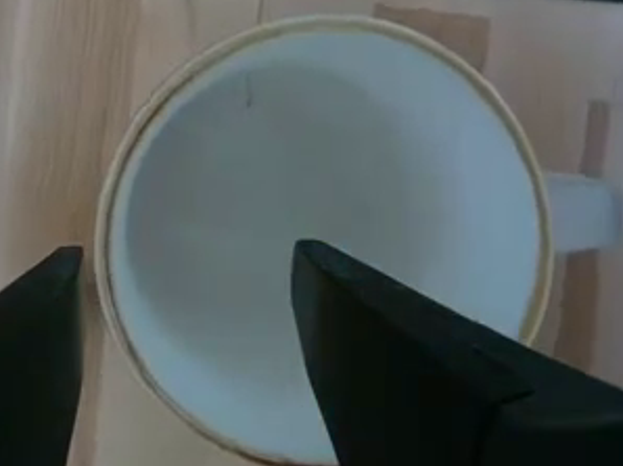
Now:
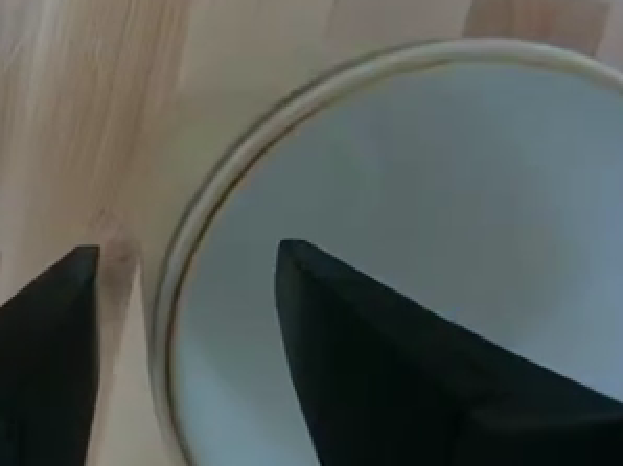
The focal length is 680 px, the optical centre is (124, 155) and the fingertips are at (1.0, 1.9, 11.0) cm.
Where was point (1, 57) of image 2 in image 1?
out of view
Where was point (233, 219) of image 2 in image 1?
[144, 186]
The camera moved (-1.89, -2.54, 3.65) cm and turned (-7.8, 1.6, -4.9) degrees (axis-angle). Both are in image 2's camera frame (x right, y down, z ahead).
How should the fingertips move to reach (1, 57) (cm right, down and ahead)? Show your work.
Match in image 1: out of view, so can't triangulate
Depth by eye: about 20.6 cm
Right of the camera = (x - centre x) * depth / focal length = (1 - 124) * 20.6 / 680 = -3.7 cm
Down from the camera = (y - centre y) * depth / focal length = (57 - 155) * 20.6 / 680 = -3.0 cm
From the fingertips = (right, down, depth) - fingertips = (-3.7, -3.0, 20.6) - (1.0, 1.9, 11.0) = (-4.7, -4.9, 9.6) cm
Would the fingertips close on that exact spot? no
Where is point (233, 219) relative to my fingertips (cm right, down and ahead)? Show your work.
Match in image 1: (144, 186)
Lens distortion: small
Corrected for the turn = (144, 186) rotated by (7.8, -1.6, 4.9) degrees = (126, 94)
Disparity in y = 94 - 219 = -125 px
Pixels from centre = 94 - 155 = -61 px
Depth = (focal length * move down - pixels from centre * move ahead) / disparity = (680 * (-2.54) - (-61) * 3.65) / (-125) = (-1727.2 - (-222.65)) / (-125) = -1504.55 / (-125) = 12.0 cm
Right of the camera = (x - centre x) * depth / focal length = (233 - 124) * 12.0 / 680 = 1.9 cm
Down from the camera = (y - centre y) * depth / focal length = (219 - 155) * 12.0 / 680 = 1.1 cm
From the fingertips = (right, down, depth) - fingertips = (1.9, 1.1, 12.0) - (1.0, 1.9, 11.0) = (0.9, -0.8, 1.0) cm
Would the fingertips close on that exact spot? maybe
